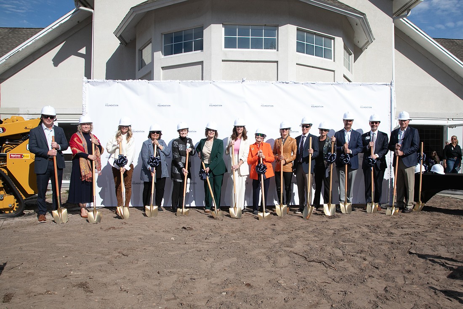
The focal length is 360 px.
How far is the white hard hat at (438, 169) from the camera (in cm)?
803.9
